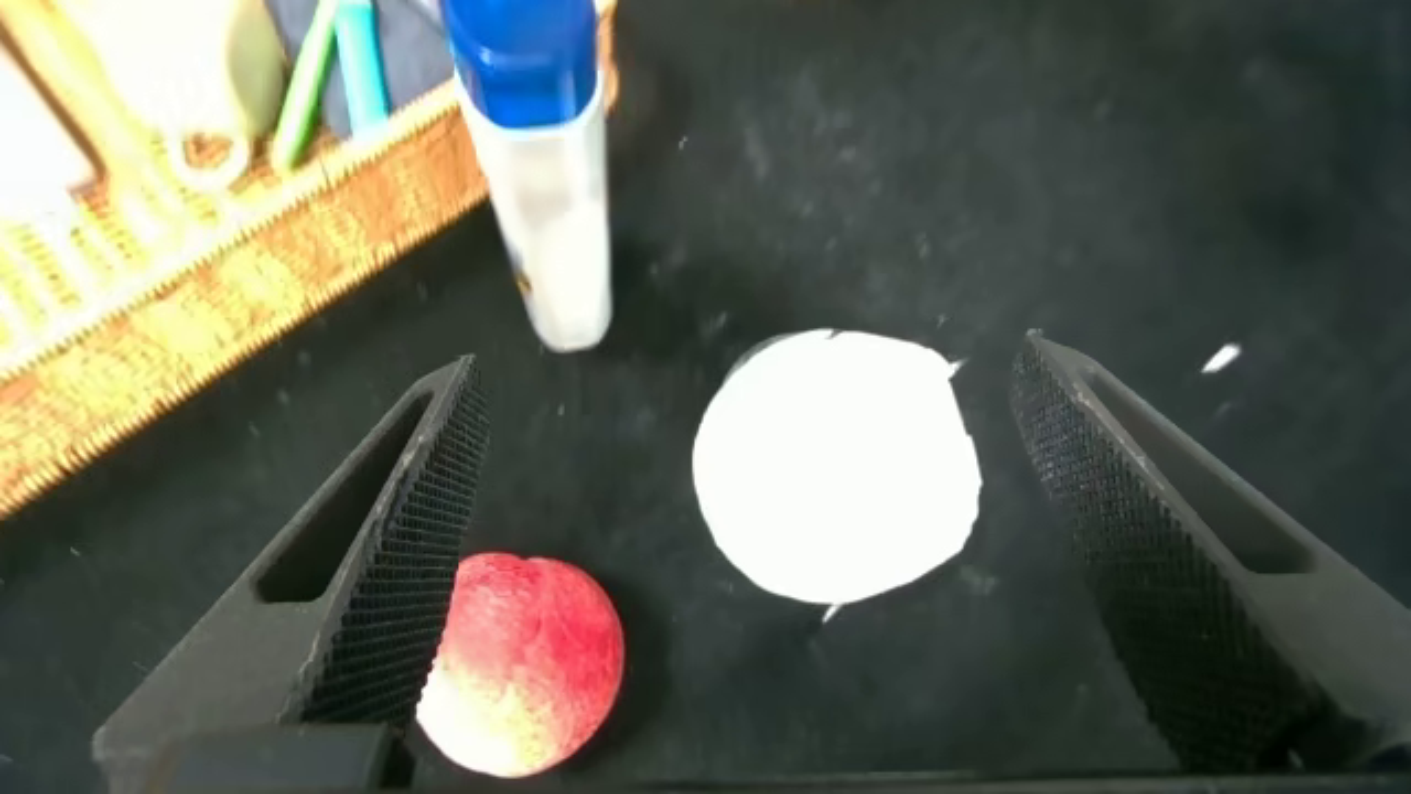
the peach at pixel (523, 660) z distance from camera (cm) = 19.9
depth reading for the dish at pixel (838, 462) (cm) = 26.2
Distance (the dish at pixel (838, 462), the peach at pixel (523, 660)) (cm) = 12.9
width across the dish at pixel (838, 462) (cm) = 10.5
